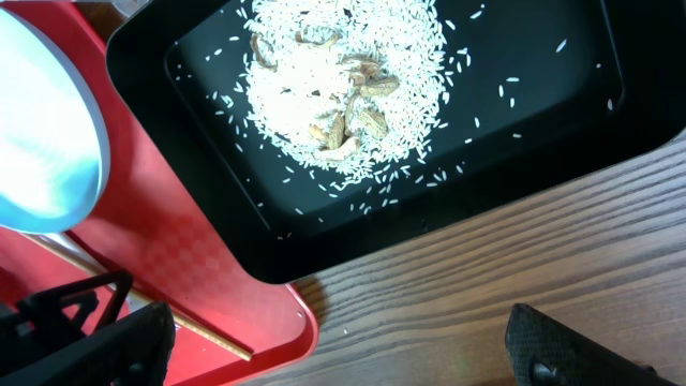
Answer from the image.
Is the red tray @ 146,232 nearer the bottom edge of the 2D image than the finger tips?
No.
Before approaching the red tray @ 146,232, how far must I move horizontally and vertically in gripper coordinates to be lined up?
Left by 16.9 cm; down by 8.5 cm.
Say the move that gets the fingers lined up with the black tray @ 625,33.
Right by 14.9 cm; up by 7.2 cm.
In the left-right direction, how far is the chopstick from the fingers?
Left by 25.8 cm.
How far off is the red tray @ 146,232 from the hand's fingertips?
26.6 cm.
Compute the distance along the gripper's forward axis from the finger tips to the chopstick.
19.0 cm.
